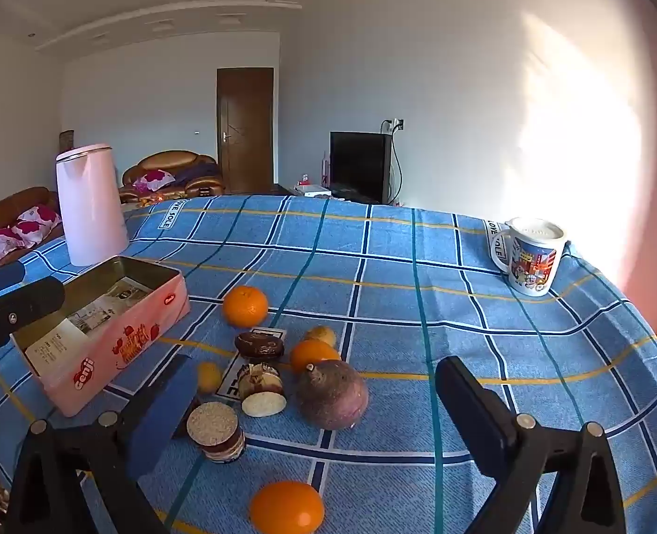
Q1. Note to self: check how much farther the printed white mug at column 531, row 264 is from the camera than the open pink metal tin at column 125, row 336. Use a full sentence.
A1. Depth-wise, the printed white mug at column 531, row 264 exceeds the open pink metal tin at column 125, row 336 by 12.3 centimeters.

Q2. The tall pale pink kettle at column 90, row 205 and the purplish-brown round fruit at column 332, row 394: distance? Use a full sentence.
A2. The segment joining the tall pale pink kettle at column 90, row 205 and the purplish-brown round fruit at column 332, row 394 has a length of 50.2 centimeters.

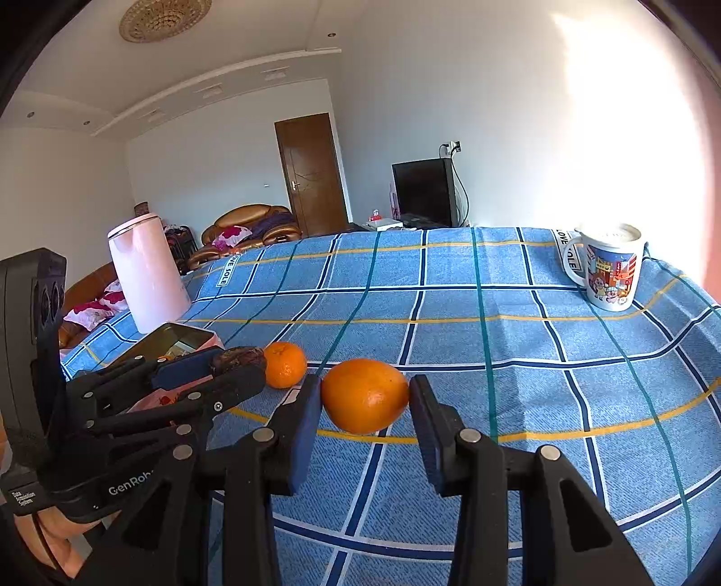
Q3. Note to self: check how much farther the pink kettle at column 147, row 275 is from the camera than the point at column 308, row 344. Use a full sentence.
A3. Depth-wise, the pink kettle at column 147, row 275 exceeds the point at column 308, row 344 by 8.9 centimeters.

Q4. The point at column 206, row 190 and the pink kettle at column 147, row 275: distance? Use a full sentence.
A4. The segment joining the point at column 206, row 190 and the pink kettle at column 147, row 275 has a length of 408.4 centimeters.

